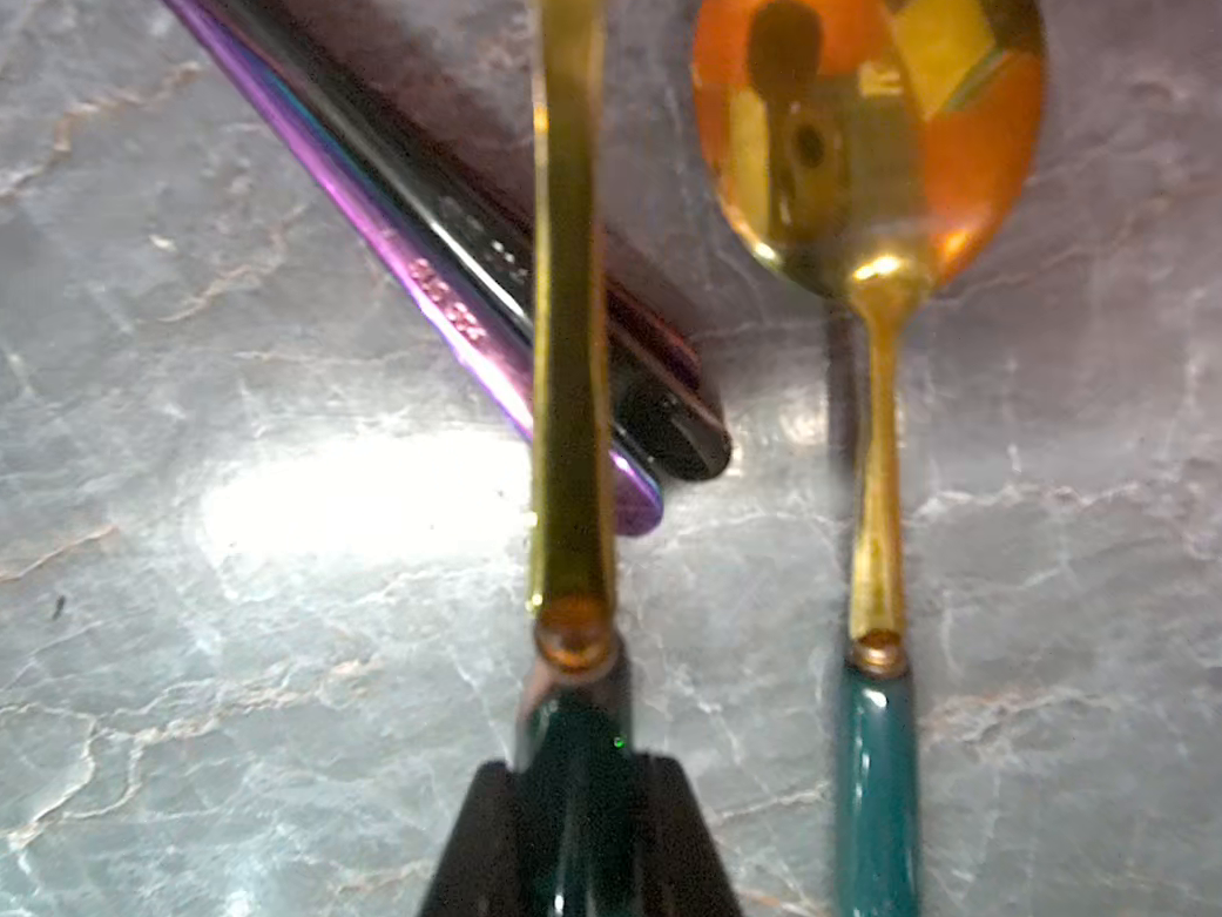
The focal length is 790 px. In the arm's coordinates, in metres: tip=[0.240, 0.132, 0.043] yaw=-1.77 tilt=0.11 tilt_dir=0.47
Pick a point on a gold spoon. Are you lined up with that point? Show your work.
Gold spoon: pixel (866, 54)
Spot straight below the gripper: (579, 810)
Error right in the picture: about 0.030 m
Error up in the picture: about 0.079 m
Picture right, in the arm's axes = (cos(yaw), sin(yaw)) = (cos(-1.77), sin(-1.77)) = (-0.198, -0.980)
Picture up, in the arm's axes = (-sin(yaw), cos(yaw)) = (0.980, -0.198)
Move = error right * picture right + error up * picture up = 0.030 * (-0.198, -0.980) + 0.079 * (0.980, -0.198) = (0.071, -0.045) m
New position = tip + move = (0.240, 0.132) + (0.071, -0.045) = (0.311, 0.087) m
Length of the move = sqrt(0.071^2 + (-0.045)^2) = 0.084 m
Lined up (within 0.02 m)? 0.084 >= 0.02, so no
